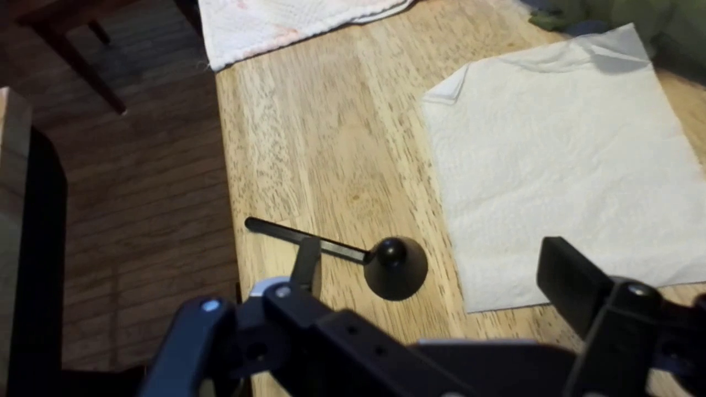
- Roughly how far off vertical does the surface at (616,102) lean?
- 88 deg
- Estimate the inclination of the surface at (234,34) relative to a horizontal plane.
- 1 deg
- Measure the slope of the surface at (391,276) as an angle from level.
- 38 deg
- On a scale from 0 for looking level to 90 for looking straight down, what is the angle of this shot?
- 63 deg
